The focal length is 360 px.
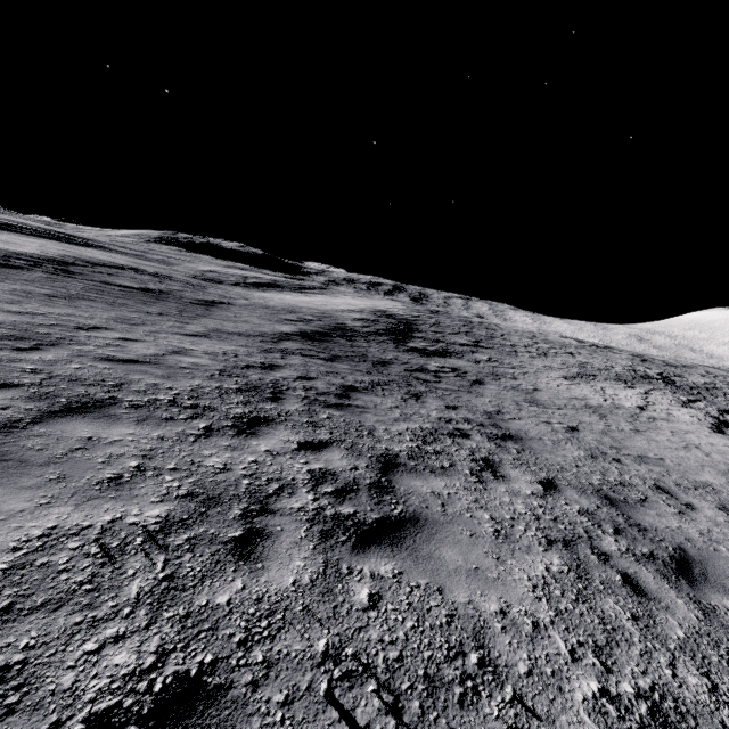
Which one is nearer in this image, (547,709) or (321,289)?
(547,709)

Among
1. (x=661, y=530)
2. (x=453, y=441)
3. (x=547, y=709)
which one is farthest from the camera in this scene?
(x=453, y=441)

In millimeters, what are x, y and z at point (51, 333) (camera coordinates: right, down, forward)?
(-6233, -624, 7266)

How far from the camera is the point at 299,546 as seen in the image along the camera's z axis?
319 centimetres

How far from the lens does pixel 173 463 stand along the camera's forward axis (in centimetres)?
393

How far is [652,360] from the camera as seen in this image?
123 feet

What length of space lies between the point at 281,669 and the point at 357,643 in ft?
1.73

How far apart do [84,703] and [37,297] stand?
1177 cm

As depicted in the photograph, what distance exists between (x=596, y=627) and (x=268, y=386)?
6.33m

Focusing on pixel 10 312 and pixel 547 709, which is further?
pixel 10 312

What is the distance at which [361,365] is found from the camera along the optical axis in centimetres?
1330

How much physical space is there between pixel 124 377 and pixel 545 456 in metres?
8.30

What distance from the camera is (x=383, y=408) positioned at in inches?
335

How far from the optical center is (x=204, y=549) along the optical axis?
2.86m

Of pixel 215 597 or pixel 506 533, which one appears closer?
pixel 215 597

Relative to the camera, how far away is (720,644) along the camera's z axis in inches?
134

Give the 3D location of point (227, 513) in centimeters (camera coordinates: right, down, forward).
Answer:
(-127, 137, 336)

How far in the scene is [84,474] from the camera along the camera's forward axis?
3.36m

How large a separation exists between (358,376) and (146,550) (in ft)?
29.0

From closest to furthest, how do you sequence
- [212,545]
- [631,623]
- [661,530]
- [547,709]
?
[547,709] → [212,545] → [631,623] → [661,530]

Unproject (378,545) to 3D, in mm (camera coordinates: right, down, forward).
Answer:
(137, 1733, 3498)

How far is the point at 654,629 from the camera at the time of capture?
3.37 metres

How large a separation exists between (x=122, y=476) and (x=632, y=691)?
4.52 m
